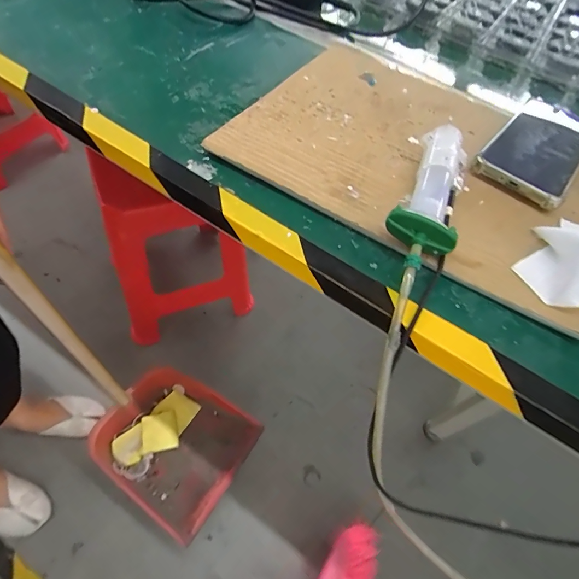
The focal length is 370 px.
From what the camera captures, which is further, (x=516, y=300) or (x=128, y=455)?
(x=128, y=455)

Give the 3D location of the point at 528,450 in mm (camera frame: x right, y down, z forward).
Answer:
(572, 386, 881)

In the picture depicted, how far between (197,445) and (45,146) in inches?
48.23

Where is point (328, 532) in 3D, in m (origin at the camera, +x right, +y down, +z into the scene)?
(0.085, 0.532, 0.810)

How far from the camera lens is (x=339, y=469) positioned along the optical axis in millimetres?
881

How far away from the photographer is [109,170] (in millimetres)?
692

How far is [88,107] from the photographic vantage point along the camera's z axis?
33.4 cm

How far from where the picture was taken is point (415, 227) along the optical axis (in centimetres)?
26.0

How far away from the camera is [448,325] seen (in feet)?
0.833

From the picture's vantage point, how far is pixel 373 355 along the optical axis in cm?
99.3

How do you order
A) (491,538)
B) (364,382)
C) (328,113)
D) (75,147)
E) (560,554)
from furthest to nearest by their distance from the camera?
(75,147), (364,382), (491,538), (560,554), (328,113)

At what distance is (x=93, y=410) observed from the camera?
2.880 feet

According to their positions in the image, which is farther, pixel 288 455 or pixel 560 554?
pixel 288 455

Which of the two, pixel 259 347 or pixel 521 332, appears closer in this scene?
pixel 521 332

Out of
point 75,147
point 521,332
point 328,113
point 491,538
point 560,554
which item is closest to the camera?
point 521,332

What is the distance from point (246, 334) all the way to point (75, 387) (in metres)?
0.452

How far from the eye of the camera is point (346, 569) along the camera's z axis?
2.329 ft

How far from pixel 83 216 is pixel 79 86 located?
1.193 metres

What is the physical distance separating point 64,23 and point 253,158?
0.983 ft

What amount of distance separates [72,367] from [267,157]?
88.7cm

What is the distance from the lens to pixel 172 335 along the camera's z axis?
3.589 feet

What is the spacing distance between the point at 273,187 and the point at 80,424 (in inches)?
31.85

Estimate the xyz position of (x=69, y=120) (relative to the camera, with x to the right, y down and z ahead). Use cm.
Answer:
(-19.4, -15.0, 33.1)
